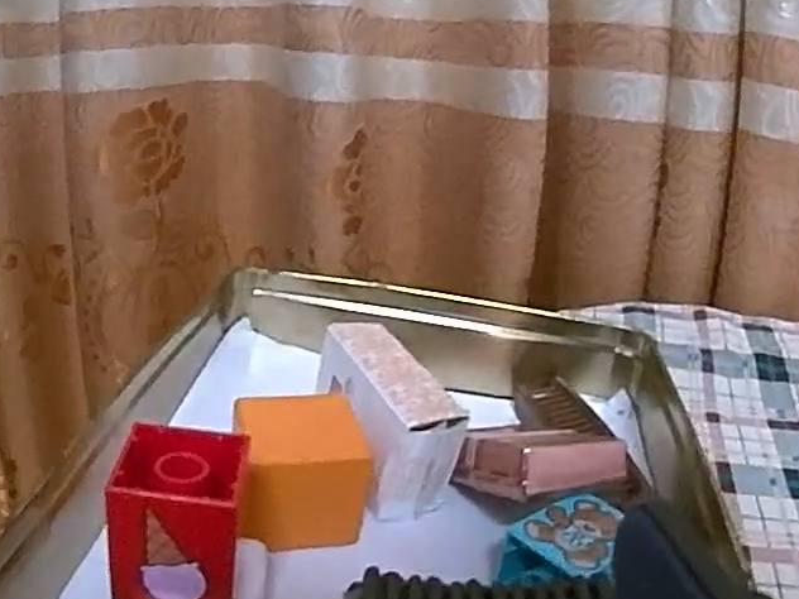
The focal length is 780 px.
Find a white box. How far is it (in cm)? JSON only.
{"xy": [397, 422], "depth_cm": 25.7}
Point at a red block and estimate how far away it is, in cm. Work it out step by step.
Position in the image: (175, 522)
Opposite edges: (105, 514), (239, 528)
Apparent size = √((239 − 105)² + (528 − 514)²) = 135 px
True size ≈ 3.2 cm
Distance = focal length × true size / apparent size = 780 × 3.2 / 135 = 18.5 cm
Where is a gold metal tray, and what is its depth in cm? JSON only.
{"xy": [671, 422], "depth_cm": 26.6}
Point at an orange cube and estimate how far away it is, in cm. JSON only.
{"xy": [301, 470], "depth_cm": 23.7}
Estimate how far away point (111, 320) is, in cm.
65.8
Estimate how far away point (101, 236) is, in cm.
63.4
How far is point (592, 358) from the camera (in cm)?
33.7
